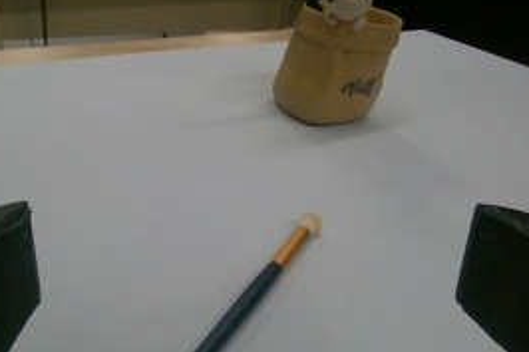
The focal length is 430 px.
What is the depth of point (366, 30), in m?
0.30
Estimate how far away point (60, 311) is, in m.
0.17
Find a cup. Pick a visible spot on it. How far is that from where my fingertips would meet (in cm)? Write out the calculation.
Where the fingertips would meet: pixel (241, 220), depth ≈ 11.2 cm
Cup: pixel (331, 76), depth ≈ 31.1 cm
Forward = object depth − fingertip depth = 31.1 − 11.2 = 19.9 cm
Right of the fingertips ≈ 8.3 cm
Down from the fingertips ≈ -10.1 cm
Distance = √(forward² + right² + down²) = √(19.9² + 8.3² + (-10.1)²) = 23.8 cm
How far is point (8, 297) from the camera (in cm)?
8.0
